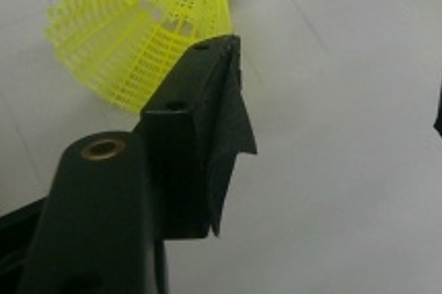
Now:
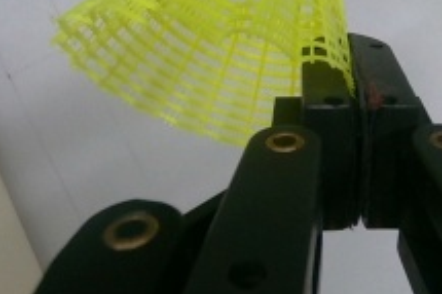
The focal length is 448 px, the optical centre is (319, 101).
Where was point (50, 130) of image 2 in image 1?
[18, 95]
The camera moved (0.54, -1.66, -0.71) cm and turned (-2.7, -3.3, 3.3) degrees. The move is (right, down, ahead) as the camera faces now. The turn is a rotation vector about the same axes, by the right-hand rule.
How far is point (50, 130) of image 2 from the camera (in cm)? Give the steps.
Match in image 1: (18, 95)
Lens distortion: small
Corrected for the turn = (18, 95) rotated by (2.7, 3.3, -3.3) degrees = (53, 90)
Disparity in y = 90 - 130 = -40 px
Pixels from centre = 90 - 101 = -11 px
Depth = (focal length * move down - pixels from centre * move ahead) / disparity = (448 * (-1.66) - (-11) * (-0.71)) / (-40) = (-743.68 - 7.81) / (-40) = -751.49 / (-40) = 18.8 cm
